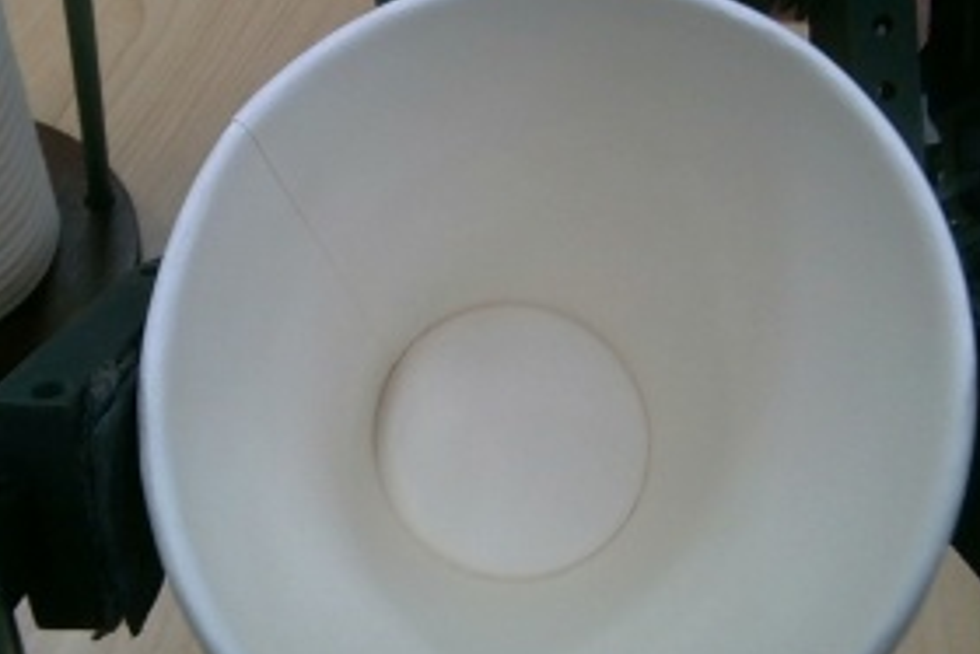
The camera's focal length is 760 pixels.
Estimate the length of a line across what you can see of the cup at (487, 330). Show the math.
Real size ≈ 7.3 cm
Endpoints: (145, 330), (967, 330)
Apparent size = 967 - 145 = 822 px
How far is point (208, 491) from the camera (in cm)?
7.0
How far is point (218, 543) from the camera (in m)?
0.068
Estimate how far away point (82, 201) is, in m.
0.228
